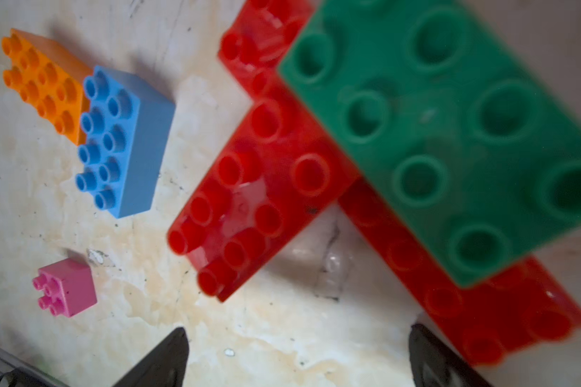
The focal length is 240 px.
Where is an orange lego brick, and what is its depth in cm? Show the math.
Pixel: (47, 73)
Opposite edges: (31, 104), (75, 56)
Span in the image = √((75 - 31)² + (104 - 56)²) = 65 px
Actual span ≈ 3.6 cm
Depth = focal length · actual span / span in the image = 240 · 3.6 / 65 = 13.3 cm
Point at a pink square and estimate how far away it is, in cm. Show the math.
Pixel: (63, 280)
Opposite edges: (57, 262), (72, 315)
Span in the image = √((72 - 57)² + (315 - 262)²) = 55 px
Actual span ≈ 4.1 cm
Depth = focal length · actual span / span in the image = 240 · 4.1 / 55 = 17.9 cm
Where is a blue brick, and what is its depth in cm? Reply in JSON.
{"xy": [125, 123], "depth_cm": 11.2}
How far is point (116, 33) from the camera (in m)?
0.13
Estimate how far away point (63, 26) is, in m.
0.14
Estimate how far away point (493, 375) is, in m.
0.09
